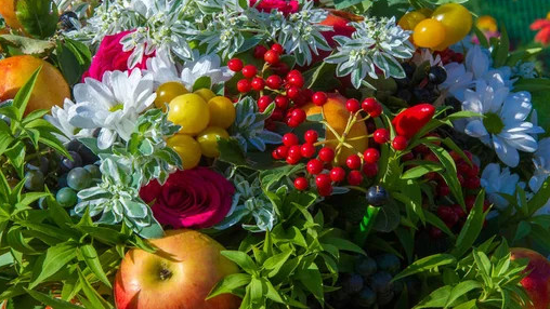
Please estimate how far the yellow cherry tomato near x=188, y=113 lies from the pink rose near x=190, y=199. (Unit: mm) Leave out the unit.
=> 54
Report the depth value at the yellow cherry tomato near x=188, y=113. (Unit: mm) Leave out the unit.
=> 815
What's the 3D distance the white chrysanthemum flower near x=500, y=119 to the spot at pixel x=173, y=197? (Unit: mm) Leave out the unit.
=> 251
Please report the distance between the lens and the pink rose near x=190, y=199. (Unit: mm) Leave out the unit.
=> 818
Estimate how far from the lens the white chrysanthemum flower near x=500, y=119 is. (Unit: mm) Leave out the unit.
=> 920
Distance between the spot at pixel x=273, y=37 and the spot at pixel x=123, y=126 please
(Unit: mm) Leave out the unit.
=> 126
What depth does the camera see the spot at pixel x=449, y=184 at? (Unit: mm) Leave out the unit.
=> 840
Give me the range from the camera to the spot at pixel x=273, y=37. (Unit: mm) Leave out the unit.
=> 871
